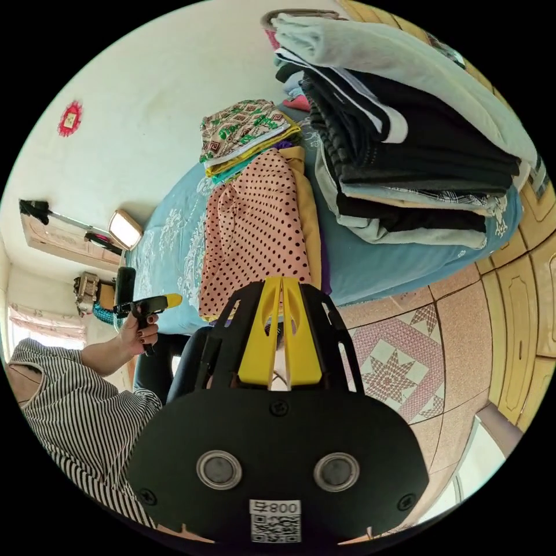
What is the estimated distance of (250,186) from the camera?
1.144 feet

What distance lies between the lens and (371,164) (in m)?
0.12

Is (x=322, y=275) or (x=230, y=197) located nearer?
(x=322, y=275)

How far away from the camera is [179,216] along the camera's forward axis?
70.1 centimetres

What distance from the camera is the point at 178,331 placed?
57.0 cm

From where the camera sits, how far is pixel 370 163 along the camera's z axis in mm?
115

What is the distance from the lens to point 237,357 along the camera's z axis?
0.07 m

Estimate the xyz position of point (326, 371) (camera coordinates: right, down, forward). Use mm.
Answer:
(20, 37, 61)

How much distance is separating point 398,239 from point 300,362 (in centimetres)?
26.2

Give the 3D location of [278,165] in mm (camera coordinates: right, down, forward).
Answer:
(-2, -258, 303)

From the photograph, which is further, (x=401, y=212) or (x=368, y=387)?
(x=368, y=387)

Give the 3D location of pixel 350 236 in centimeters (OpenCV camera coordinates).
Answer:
(12.8, -8.6, 27.4)

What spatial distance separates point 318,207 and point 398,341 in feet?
2.27

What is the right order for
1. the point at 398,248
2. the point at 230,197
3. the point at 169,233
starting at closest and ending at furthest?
1. the point at 398,248
2. the point at 230,197
3. the point at 169,233

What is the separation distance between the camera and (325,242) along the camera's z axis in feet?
0.97

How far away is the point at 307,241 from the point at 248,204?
0.19 meters

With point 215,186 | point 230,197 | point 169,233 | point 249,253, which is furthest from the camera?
point 169,233

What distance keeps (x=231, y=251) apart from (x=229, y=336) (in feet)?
1.01

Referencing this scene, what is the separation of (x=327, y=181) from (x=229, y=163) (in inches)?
12.75

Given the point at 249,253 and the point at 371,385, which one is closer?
the point at 249,253

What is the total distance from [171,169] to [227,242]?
3.136 feet

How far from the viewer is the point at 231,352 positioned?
67 millimetres

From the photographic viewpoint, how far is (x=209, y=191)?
59.2 cm
